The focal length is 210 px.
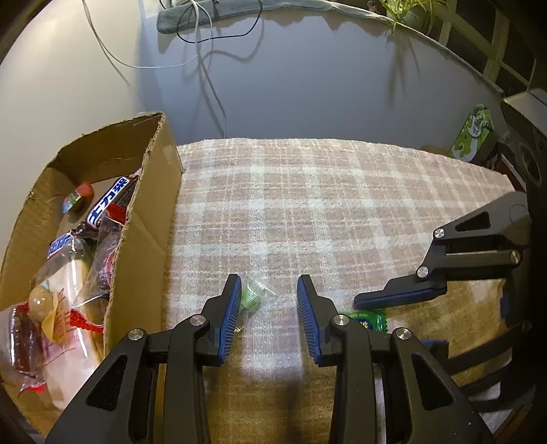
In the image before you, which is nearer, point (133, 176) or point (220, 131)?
point (133, 176)

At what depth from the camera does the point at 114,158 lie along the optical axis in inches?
6.62

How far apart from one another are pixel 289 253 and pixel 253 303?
0.043 m

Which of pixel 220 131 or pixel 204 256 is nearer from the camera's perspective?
pixel 204 256

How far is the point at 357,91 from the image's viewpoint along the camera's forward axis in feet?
1.616

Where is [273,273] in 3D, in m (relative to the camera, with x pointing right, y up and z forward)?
(0.002, -0.031, 0.139)

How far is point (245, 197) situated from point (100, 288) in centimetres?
12.7

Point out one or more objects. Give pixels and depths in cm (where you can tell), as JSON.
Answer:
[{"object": "clear-wrapped green candy", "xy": [254, 295]}, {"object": "green carton", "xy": [473, 136]}, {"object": "plaid cloth", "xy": [325, 205], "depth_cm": 16.9}]

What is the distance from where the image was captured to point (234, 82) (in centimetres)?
47.0

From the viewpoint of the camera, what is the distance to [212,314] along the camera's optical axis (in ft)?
0.280

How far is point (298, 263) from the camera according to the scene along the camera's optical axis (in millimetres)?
142

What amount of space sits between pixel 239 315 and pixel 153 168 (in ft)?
0.355

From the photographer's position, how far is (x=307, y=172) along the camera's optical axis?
0.187 metres

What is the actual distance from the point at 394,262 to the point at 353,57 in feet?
1.872

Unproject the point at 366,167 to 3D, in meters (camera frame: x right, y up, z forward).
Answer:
(0.100, 0.062, 0.196)

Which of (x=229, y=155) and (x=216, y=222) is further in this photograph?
(x=229, y=155)

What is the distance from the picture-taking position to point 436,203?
17.6 centimetres

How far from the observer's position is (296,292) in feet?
0.434
